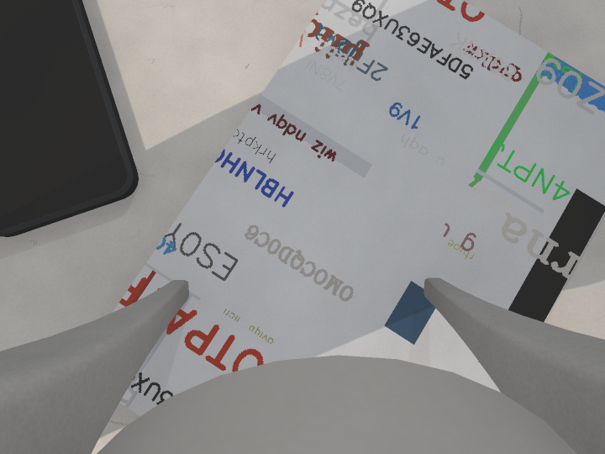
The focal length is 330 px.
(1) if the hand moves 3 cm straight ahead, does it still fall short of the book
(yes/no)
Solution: no
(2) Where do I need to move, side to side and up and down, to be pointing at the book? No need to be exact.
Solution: 3 cm right and 3 cm up
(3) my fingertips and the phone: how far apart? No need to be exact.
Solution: approx. 13 cm
